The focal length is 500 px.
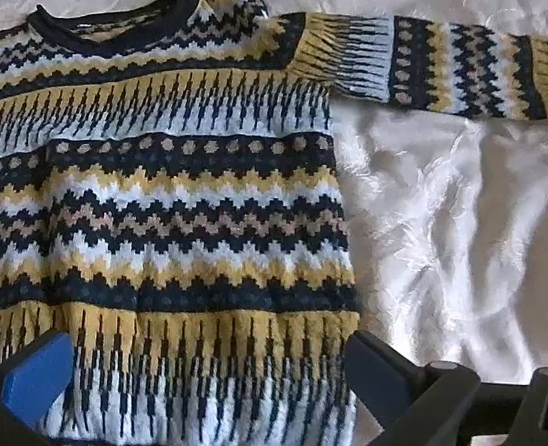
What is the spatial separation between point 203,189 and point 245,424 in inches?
6.55

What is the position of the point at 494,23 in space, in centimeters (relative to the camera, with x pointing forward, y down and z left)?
(44.8, -20.2, -23.1)

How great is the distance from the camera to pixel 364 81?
40.9 centimetres

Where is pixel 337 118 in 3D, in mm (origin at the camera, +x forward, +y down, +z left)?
(400, -85, -53)

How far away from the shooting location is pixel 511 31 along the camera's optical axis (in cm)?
44.1

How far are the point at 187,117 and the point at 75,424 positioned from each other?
0.803 feet

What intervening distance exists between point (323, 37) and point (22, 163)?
11.38 inches

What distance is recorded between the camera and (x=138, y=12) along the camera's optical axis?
496 mm

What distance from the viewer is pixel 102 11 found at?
50.5 cm

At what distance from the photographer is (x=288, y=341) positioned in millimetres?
295

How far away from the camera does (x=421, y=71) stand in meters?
0.423

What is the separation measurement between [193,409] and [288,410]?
0.184 feet

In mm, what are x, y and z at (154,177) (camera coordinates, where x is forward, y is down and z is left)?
(357, -33, 87)

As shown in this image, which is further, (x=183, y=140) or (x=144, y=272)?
(x=183, y=140)

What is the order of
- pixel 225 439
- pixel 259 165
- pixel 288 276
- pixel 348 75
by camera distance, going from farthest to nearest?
pixel 348 75, pixel 259 165, pixel 288 276, pixel 225 439

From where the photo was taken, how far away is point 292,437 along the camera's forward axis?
0.276 meters

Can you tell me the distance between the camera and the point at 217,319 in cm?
30.5

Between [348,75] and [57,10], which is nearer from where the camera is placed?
[348,75]

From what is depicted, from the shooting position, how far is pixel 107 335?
288 mm

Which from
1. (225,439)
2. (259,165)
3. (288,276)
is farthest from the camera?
(259,165)

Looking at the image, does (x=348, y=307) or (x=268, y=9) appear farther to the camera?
(x=268, y=9)

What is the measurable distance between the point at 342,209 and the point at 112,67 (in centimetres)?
25.7

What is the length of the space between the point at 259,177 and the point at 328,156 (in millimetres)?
52
